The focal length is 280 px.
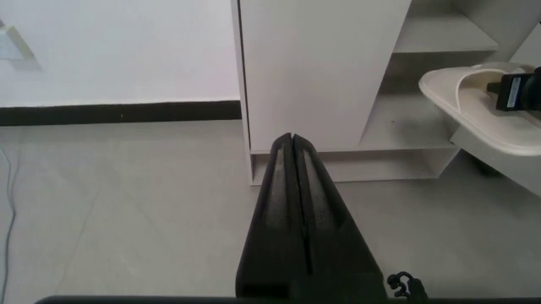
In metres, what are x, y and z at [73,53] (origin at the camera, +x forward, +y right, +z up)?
(0.674, -0.477, 0.251)

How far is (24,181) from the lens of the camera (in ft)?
2.353

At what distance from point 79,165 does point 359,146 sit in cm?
72.7

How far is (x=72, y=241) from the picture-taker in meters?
0.627

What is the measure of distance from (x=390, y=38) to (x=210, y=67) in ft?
1.491

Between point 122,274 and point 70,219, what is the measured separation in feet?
0.678

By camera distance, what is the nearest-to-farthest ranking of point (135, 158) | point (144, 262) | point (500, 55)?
point (500, 55), point (144, 262), point (135, 158)

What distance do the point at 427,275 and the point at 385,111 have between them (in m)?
0.384

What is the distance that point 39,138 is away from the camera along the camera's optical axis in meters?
0.795

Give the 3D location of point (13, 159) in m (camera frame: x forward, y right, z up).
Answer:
(0.756, -0.697, -0.010)

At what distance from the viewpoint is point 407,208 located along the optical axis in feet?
2.246

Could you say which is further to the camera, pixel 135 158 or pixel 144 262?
pixel 135 158

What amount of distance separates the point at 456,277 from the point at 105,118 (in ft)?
3.218

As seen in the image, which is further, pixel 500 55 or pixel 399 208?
pixel 399 208

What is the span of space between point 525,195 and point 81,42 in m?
1.176

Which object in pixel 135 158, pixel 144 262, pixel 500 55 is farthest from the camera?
pixel 135 158

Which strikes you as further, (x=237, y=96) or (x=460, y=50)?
(x=237, y=96)

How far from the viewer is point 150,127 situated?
813mm

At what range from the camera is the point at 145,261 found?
600 millimetres

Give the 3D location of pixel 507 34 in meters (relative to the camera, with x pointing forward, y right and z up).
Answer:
(0.477, 0.423, 0.214)

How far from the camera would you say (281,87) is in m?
0.472

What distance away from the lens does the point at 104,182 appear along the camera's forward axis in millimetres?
714

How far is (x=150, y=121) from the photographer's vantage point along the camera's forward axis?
2.681 feet
